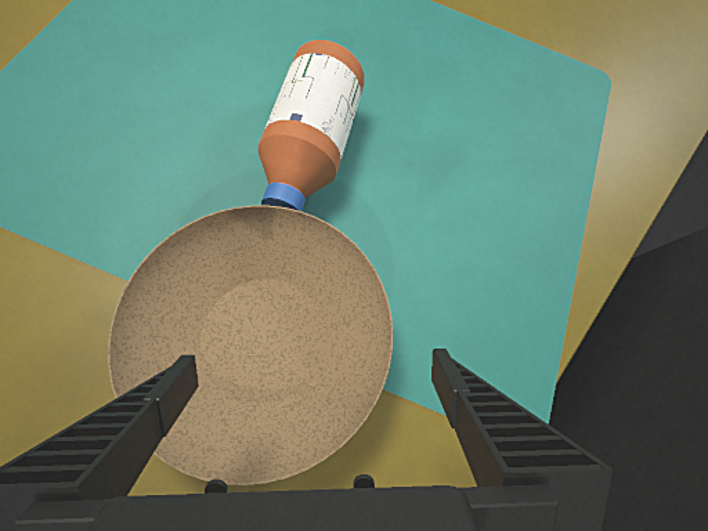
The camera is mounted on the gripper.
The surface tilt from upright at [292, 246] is 48 degrees.
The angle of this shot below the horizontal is 70 degrees.
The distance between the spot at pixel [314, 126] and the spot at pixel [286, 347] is 16.1 cm.
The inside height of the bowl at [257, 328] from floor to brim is 4.1 cm.
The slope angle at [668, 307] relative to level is 90 degrees.
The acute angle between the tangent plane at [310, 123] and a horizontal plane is 11 degrees.
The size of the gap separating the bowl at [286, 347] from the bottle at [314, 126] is 0.6 cm.
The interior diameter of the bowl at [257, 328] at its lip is 16.9 cm.
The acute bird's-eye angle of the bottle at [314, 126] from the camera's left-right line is 76 degrees.
